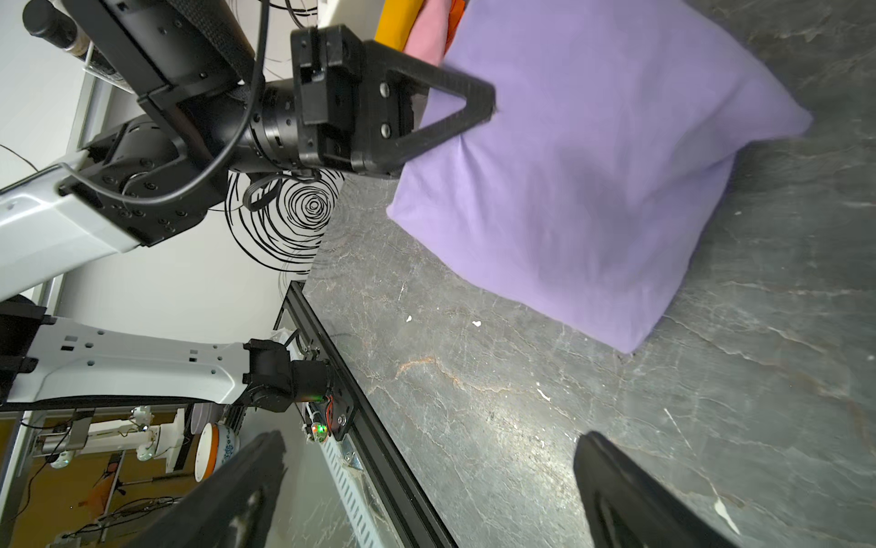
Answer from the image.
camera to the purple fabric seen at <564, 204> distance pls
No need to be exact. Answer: Its depth is about 18cm.
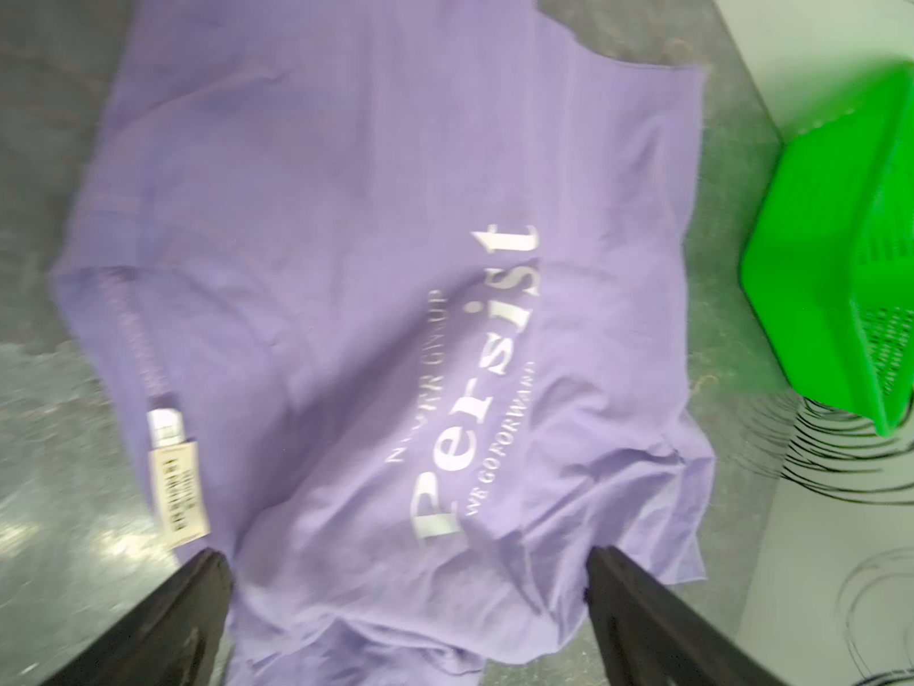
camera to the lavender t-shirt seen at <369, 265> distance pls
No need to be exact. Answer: Its depth is about 21cm.
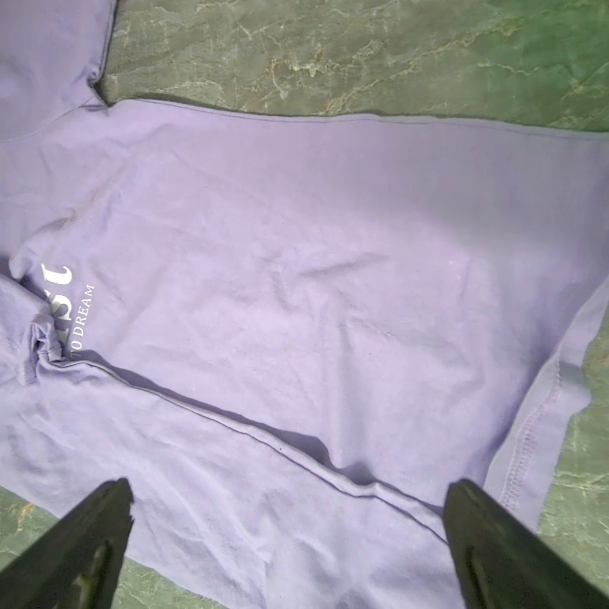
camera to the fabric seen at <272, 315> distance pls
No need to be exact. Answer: Its depth is about 26cm.
